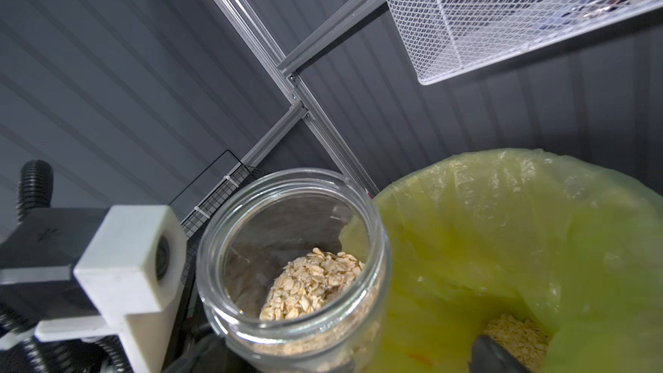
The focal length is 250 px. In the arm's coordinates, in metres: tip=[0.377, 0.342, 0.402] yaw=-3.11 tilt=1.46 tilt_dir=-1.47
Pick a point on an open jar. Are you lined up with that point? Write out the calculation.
Open jar: at (292, 265)
Going straight down, the gripper lands at: (351, 350)
Gap right in the image ~ -0.043 m
Gap up in the image ~ 0.060 m
Image right, in the arm's axes = (cos(yaw), sin(yaw)) = (cos(-3.11), sin(-3.11)) = (-1.000, -0.032)
Image up, in the arm's axes = (-sin(yaw), cos(yaw)) = (0.032, -1.000)
Move = gap right * image right + gap up * image up = -0.043 * (-1.000, -0.032) + 0.060 * (0.032, -1.000) = (0.045, -0.059) m
Goal = tip + move = (0.377, 0.342) + (0.045, -0.059) = (0.422, 0.283) m
Distance to move = sqrt(0.045**2 + (-0.059)**2) = 0.074 m
Lined up (within 0.02 m)? 0.074 >= 0.02, so no
